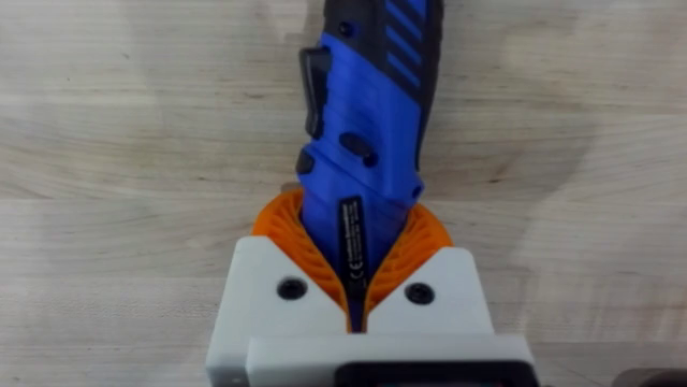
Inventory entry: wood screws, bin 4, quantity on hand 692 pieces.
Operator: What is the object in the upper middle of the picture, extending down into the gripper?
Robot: It is a blue and black cordless screwdriver.
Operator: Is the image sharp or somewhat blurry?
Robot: Somewhat blurry
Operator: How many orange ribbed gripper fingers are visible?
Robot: Two
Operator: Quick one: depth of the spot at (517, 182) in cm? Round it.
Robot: ~20 cm.
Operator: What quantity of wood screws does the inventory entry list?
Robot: 692 pieces
